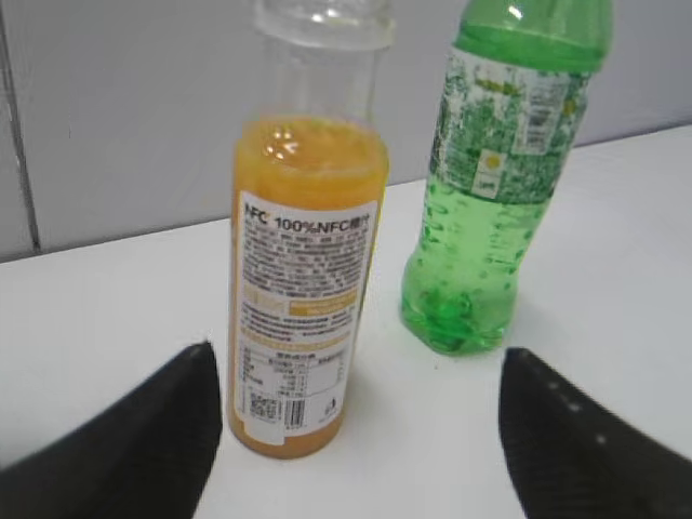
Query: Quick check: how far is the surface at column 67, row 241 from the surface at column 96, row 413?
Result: 13.6 cm
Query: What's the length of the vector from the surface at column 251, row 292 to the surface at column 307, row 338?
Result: 2.6 cm
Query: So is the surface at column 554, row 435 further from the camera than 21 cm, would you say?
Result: No
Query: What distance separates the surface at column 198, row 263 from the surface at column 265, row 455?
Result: 14.4 cm
